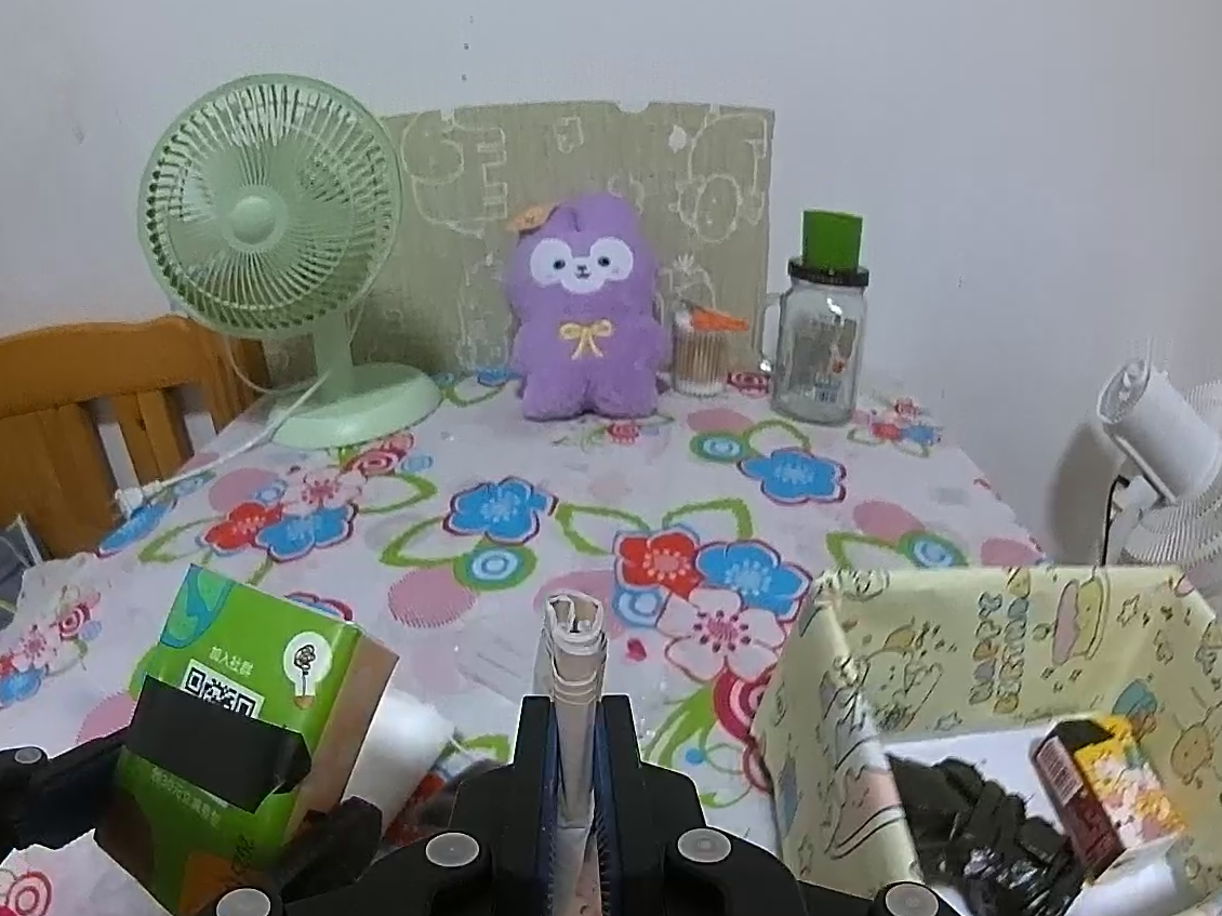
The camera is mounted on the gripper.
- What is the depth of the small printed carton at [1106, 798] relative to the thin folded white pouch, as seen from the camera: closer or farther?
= farther
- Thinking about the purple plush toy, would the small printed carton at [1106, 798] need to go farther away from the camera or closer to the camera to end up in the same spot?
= farther
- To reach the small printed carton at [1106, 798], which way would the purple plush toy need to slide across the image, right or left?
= right
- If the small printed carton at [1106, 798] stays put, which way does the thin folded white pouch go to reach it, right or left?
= right
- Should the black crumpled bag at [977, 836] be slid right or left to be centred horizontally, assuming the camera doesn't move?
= left
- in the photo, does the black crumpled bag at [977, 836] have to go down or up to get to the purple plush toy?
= up
